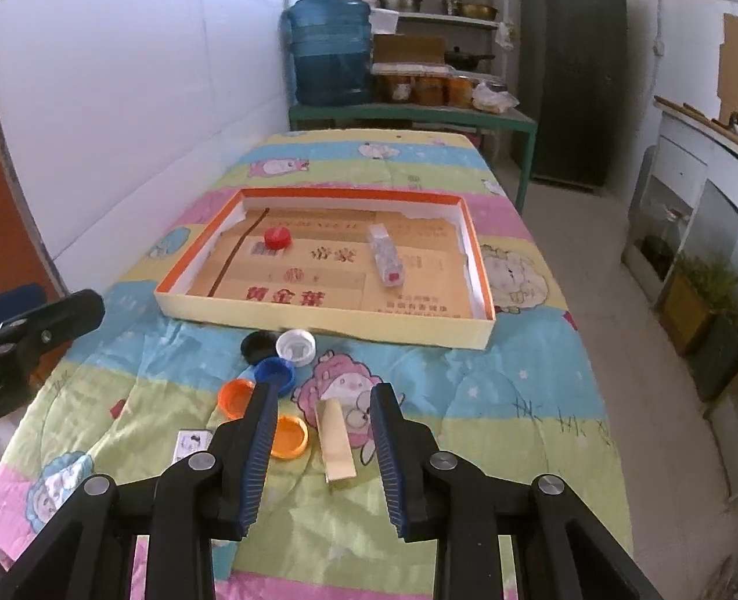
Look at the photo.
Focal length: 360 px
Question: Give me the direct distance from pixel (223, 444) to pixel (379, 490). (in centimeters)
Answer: 15.1 cm

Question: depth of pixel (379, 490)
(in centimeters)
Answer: 20.0 cm

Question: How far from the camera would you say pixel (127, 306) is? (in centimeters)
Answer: 31.7 cm

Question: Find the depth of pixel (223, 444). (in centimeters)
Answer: 8.0 cm

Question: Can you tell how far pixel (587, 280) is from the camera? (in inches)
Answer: 49.1 in

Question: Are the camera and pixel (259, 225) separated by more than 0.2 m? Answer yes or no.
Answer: Yes

